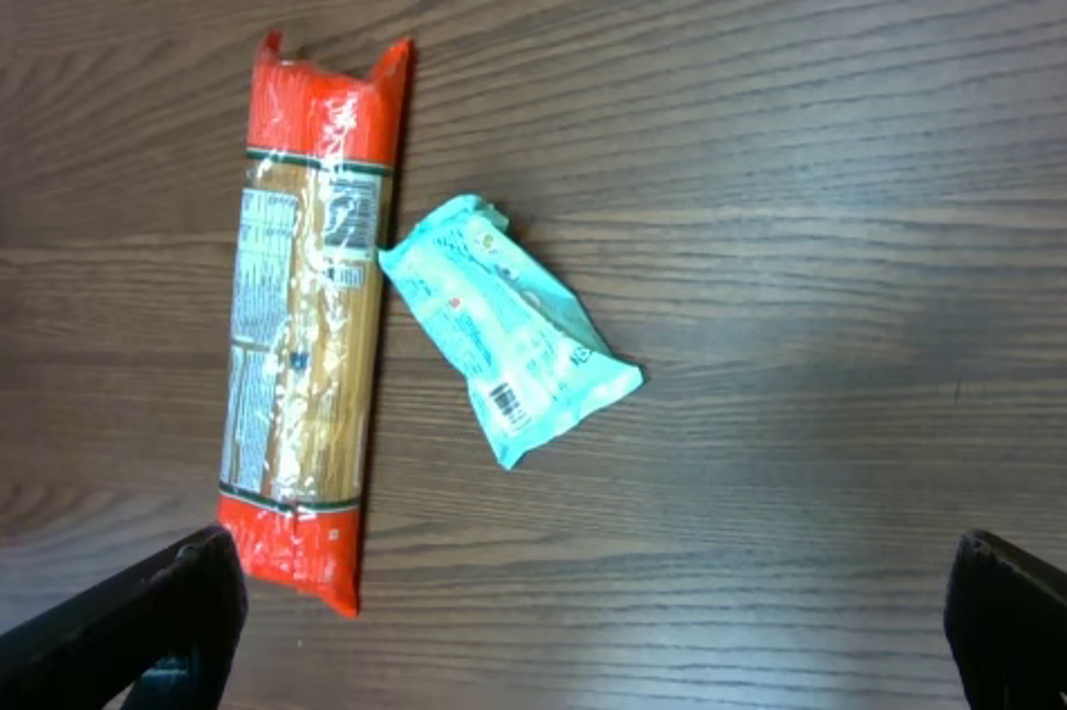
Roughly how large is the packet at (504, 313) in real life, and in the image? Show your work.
Actual size ≈ 12.5 cm
Opposite edges: (439, 209), (574, 424)
Size in the image = sqrt((574 - 439)^2 + (424 - 209)^2) = 254 px
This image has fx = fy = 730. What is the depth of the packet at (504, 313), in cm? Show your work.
Distance from the camera = focal length * actual size / size in the image = 730 * 12.5 / 254 = 35.9 cm
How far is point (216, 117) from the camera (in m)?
0.432
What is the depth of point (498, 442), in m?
0.370
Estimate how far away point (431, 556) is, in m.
0.401
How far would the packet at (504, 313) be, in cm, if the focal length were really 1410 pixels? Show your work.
Distance from the camera = focal length * actual size / size in the image = 1410 * 12.5 / 254 = 69.4 cm
